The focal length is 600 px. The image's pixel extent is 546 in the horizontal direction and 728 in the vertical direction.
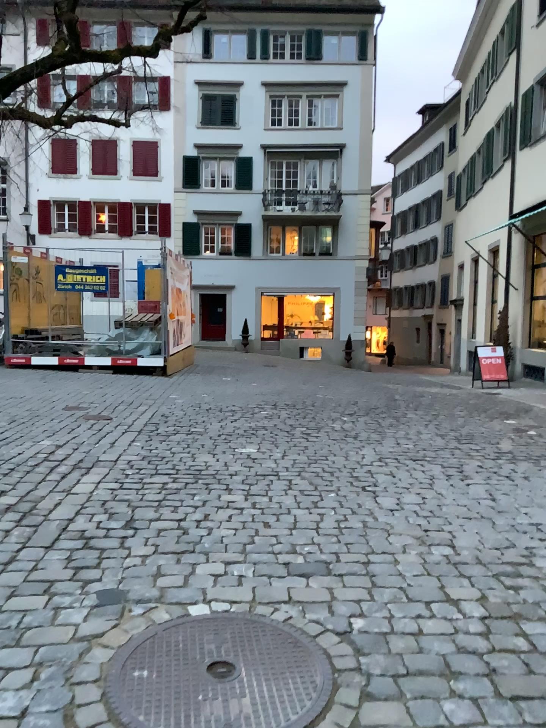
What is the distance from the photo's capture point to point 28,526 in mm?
3373

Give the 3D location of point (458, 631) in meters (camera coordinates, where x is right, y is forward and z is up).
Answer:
(0.72, 2.35, -1.07)

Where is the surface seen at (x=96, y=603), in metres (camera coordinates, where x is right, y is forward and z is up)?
(-0.73, 2.50, -1.02)

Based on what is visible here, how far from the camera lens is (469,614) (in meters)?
2.49

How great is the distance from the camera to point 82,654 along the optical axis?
213 cm

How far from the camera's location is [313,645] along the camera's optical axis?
2205 mm

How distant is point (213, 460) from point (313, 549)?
194 centimetres

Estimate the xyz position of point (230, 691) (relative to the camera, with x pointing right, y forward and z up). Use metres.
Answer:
(-0.13, 1.94, -1.08)

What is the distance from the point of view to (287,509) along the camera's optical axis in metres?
3.81

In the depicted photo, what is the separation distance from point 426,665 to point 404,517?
1.61 meters

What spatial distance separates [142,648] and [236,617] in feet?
1.31

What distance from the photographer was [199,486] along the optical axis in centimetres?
424

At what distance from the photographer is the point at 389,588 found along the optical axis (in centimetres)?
270

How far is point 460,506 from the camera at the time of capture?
12.9 ft

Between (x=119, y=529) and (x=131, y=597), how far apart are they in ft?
2.77

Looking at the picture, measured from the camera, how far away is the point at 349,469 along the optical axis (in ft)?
15.8
